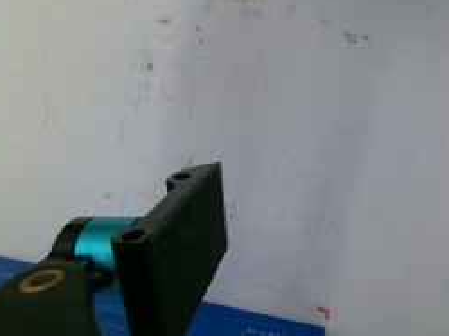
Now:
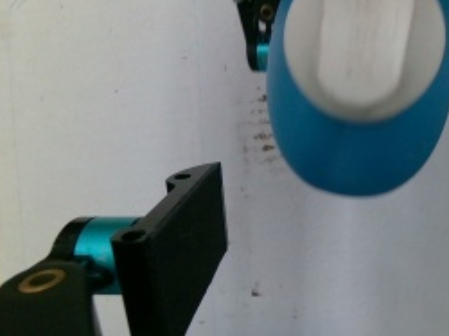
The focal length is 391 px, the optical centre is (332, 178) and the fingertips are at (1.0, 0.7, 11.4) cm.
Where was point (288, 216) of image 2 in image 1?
[252, 79]
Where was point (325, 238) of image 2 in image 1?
[295, 119]
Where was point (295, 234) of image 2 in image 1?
[256, 105]
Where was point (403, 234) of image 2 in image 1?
[399, 138]
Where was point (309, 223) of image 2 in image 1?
[278, 95]
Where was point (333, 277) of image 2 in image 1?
[293, 175]
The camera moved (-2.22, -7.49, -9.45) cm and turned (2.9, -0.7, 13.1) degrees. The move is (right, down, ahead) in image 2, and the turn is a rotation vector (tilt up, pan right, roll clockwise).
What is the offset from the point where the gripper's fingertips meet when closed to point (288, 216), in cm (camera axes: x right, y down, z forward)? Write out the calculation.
Match in image 1: (252, 79)
Lens distortion: small
With the camera's turn undone = (252, 79) rotated by (-2.9, 0.7, -13.1) degrees = (240, 120)
Parallax in y = 120 - 216 = -96 px
Pixels from centre = 120 - 178 = -58 px
Depth = (focal length × move down - pixels from centre × move ahead) / parallax = (391 × (-7.49) - (-58) × (-9.45)) / (-96) = (-2928.59 - 548.1) / (-96) = -3476.69 / (-96) = 36.2 cm
Right of the camera = (x - centre x) × depth / focal length = (288 - 332) × 36.2 / 391 = -4.1 cm
Down from the camera = (y - centre y) × depth / focal length = (216 - 178) × 36.2 / 391 = 3.5 cm
Offset = (right, down, depth) - fingertips = (-4.1, 3.5, 36.2) - (1.0, 0.7, 11.4) = (-5.1, 2.8, 24.8) cm
Would the fingertips close on that exact spot? no
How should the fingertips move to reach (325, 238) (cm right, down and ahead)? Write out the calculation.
Match in image 1: (295, 119)
Lens distortion: small
With the camera's turn undone = (295, 119) rotated by (-2.9, 0.7, -13.1) degrees = (290, 148)
Parallax in y = 148 - 238 = -90 px
Pixels from centre = 148 - 178 = -30 px
Depth = (focal length × move down - pixels from centre × move ahead) / parallax = (391 × (-7.49) - (-30) × (-9.45)) / (-90) = (-2928.59 - 283.5) / (-90) = -3212.09 / (-90) = 35.7 cm
Right of the camera = (x - centre x) × depth / focal length = (325 - 332) × 35.7 / 391 = -0.6 cm
Down from the camera = (y - centre y) × depth / focal length = (238 - 178) × 35.7 / 391 = 5.5 cm
Offset = (right, down, depth) - fingertips = (-0.6, 5.5, 35.7) - (1.0, 0.7, 11.4) = (-1.6, 4.8, 24.3) cm
Would the fingertips close on that exact spot? no
